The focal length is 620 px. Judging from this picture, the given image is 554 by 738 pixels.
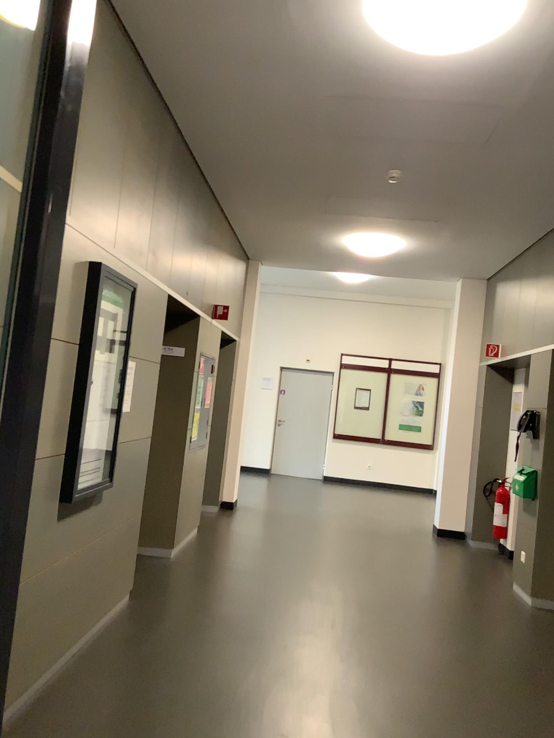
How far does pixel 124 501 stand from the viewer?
3.69 meters

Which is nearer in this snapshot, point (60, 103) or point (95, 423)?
point (60, 103)

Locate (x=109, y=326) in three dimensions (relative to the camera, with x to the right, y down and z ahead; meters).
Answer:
(-0.86, -0.21, 3.14)

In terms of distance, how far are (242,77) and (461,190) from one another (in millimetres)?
1948

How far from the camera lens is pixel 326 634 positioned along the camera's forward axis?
3.81m

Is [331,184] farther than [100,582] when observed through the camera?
Yes

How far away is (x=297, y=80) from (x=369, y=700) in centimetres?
317

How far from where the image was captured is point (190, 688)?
2.94 m

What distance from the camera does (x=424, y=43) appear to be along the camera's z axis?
2707 millimetres

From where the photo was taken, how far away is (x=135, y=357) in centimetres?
364

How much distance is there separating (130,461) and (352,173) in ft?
8.15

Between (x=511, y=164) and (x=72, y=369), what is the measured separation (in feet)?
9.82

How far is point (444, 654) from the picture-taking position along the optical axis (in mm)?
3697

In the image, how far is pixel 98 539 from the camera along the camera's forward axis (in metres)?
3.34

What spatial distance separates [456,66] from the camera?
2918 millimetres

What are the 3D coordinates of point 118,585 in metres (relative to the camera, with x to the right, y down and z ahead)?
(-0.96, 1.31, 3.70)

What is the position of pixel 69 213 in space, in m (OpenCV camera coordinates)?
(-0.90, -0.67, 2.66)

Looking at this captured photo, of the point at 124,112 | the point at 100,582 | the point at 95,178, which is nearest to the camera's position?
the point at 95,178

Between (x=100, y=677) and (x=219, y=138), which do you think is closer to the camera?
(x=100, y=677)

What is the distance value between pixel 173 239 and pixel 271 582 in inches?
105

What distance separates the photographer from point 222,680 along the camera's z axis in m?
3.07

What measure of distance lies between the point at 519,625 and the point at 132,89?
4.29 meters

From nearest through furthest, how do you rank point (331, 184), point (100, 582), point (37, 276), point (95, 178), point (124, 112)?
1. point (37, 276)
2. point (95, 178)
3. point (124, 112)
4. point (100, 582)
5. point (331, 184)
